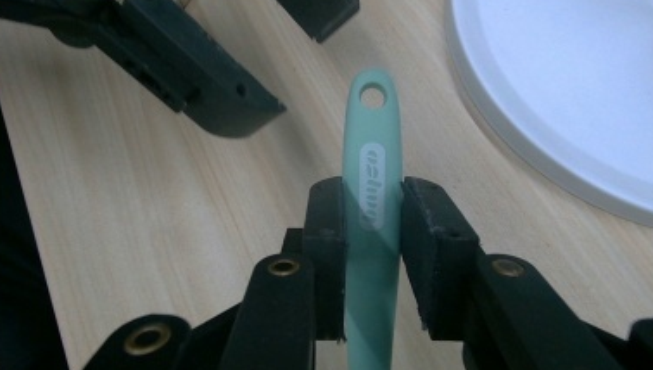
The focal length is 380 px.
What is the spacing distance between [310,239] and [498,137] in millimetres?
124

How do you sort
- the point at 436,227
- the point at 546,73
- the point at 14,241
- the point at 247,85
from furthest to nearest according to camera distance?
the point at 14,241 → the point at 546,73 → the point at 247,85 → the point at 436,227

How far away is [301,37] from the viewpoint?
7.29 inches

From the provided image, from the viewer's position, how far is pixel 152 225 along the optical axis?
16.1 centimetres

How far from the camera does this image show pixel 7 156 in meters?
0.256

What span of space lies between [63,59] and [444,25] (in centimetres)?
19.1

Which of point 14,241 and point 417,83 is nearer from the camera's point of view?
point 417,83

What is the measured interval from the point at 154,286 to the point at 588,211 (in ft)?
0.585

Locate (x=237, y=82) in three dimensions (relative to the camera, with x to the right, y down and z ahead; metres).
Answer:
(-0.021, -0.025, 0.091)

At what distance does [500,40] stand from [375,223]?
0.126 metres

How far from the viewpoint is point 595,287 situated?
0.140m

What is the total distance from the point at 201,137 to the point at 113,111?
47mm

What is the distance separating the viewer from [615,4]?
0.166m

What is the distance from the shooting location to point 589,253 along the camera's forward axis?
0.144m

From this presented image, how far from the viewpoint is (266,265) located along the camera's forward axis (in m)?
0.068

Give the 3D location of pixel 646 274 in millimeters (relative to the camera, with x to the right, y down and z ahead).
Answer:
(124, 34, 140)

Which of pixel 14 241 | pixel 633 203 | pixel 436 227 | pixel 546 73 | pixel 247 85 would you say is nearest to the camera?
pixel 436 227

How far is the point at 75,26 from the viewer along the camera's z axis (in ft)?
0.277

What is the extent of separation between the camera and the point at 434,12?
0.184 metres

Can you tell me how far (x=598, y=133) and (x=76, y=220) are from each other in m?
0.222

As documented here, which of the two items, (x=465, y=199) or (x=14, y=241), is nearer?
(x=465, y=199)

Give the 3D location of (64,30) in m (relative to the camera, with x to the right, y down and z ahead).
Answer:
(-0.059, -0.035, 0.086)
